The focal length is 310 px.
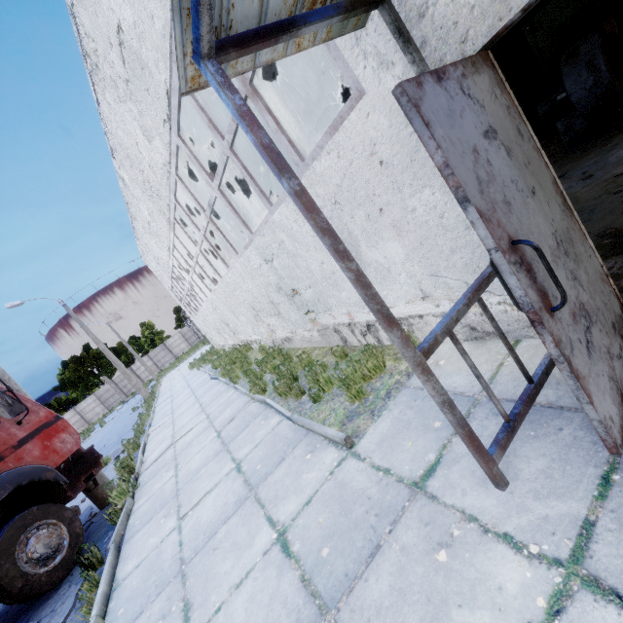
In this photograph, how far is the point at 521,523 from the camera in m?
1.77

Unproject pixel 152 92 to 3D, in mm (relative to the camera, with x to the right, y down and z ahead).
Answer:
(-2746, -3771, 5375)

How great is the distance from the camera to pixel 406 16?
212 cm

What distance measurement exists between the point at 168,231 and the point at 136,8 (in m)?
7.05

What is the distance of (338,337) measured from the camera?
613cm

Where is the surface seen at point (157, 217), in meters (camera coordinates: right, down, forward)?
(-5.27, -3.21, 10.64)

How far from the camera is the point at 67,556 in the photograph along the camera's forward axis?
205 inches

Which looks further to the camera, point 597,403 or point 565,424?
point 565,424

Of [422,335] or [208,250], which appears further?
[208,250]

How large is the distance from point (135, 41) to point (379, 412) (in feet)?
21.0

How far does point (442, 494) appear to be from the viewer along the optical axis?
2.22 m

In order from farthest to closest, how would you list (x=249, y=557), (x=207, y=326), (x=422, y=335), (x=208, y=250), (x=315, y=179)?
1. (x=208, y=250)
2. (x=207, y=326)
3. (x=422, y=335)
4. (x=315, y=179)
5. (x=249, y=557)

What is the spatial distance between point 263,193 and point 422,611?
498 centimetres

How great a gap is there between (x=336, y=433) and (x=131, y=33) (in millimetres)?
6392

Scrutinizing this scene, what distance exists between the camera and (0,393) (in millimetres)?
5289

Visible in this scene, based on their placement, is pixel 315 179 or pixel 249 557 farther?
pixel 315 179

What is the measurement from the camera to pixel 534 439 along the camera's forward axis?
7.00 ft

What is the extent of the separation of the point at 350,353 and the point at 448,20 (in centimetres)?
446

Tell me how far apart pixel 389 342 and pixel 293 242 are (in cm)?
222

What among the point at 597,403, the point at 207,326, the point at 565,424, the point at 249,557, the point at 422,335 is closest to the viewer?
the point at 597,403

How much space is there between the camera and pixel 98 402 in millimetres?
45688

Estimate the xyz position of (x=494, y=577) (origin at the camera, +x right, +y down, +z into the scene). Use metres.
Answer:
(0.96, 1.40, 1.64)

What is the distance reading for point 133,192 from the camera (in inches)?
425
